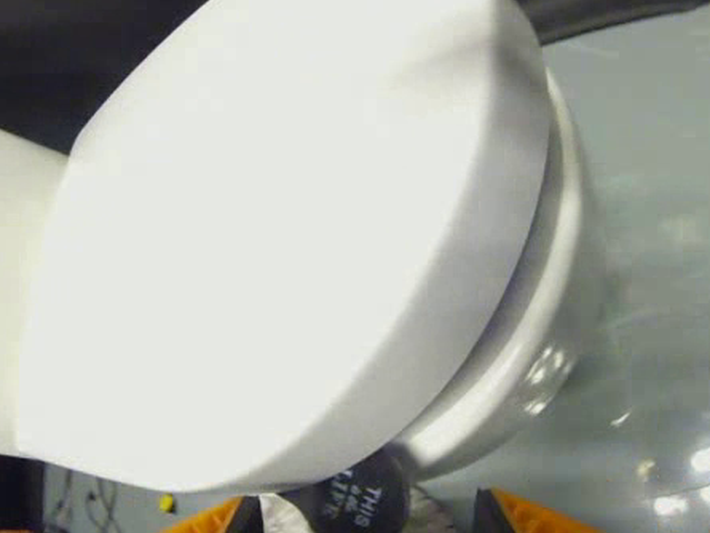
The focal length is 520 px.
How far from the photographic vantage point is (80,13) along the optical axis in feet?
1.81

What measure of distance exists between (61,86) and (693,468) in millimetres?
940

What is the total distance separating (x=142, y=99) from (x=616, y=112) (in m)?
0.42

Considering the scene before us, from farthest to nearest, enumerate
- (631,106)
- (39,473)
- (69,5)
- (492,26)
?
(39,473)
(69,5)
(631,106)
(492,26)

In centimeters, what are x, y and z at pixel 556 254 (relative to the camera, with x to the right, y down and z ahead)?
(5.5, -0.4, 13.6)

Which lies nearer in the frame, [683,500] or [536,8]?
[683,500]

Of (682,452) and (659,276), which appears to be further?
(659,276)

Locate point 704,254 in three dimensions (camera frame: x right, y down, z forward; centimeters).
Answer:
(28.5, -1.4, 36.0)

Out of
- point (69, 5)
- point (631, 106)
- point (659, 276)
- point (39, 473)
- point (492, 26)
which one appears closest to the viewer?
point (492, 26)

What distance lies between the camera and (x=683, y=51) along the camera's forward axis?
427 mm

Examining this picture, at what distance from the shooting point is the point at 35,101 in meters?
0.69

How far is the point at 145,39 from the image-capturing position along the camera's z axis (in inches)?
24.36

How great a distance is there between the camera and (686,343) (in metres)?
0.34

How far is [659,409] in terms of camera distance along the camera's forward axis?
0.33 metres

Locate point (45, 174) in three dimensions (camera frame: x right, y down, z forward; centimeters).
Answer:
(-32.3, -11.3, 47.2)

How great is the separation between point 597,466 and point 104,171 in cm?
41.4

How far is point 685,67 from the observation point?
0.42 metres

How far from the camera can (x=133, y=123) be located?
26.8 centimetres

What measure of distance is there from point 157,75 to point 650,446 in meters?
0.44

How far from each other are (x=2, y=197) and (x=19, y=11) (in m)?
0.35

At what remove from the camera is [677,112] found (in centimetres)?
41.3

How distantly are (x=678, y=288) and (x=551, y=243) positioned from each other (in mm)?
307

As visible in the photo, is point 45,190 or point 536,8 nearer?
point 45,190
